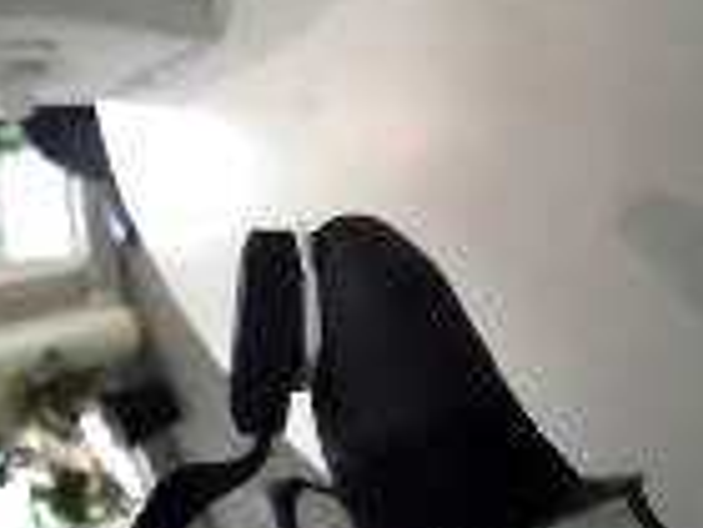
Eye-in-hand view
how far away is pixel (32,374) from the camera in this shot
130 cm
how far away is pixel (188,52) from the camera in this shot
18 cm
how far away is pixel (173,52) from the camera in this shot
17 cm
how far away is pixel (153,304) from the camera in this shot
153 cm
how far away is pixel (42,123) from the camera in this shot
51 cm
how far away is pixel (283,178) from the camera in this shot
17 cm
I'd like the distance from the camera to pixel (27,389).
126 cm
